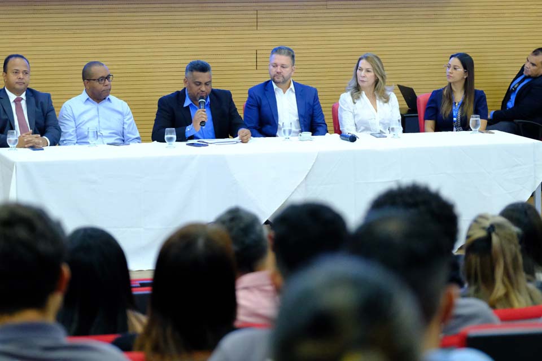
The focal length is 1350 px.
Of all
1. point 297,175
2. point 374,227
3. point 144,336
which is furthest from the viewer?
point 297,175

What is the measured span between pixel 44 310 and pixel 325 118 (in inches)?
430

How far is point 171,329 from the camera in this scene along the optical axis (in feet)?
9.11

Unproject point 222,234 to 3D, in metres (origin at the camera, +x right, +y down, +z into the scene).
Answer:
(-0.11, 0.12, 2.96)

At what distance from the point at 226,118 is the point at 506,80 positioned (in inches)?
191

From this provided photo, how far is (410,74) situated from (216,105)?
13.6 feet

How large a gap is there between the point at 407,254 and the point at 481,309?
5.02 feet

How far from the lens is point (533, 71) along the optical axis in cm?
1158

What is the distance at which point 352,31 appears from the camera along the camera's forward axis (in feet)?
42.9

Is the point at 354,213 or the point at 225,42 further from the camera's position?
the point at 225,42

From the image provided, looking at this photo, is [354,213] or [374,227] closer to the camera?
[374,227]

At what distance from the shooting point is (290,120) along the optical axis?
991cm

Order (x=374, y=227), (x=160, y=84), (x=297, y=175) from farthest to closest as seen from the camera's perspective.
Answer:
(x=160, y=84), (x=297, y=175), (x=374, y=227)

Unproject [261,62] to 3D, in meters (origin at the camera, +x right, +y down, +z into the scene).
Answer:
(-0.09, -1.13, 12.87)

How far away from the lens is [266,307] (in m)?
3.55

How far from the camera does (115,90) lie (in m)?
12.5

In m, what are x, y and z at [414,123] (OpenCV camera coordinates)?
(1.27, -0.50, 11.96)

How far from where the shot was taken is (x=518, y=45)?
1369cm

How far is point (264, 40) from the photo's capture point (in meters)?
12.8

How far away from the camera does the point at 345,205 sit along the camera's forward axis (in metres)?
8.22

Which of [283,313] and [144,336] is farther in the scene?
[144,336]

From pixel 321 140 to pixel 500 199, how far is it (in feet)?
4.04

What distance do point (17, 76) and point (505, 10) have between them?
237 inches
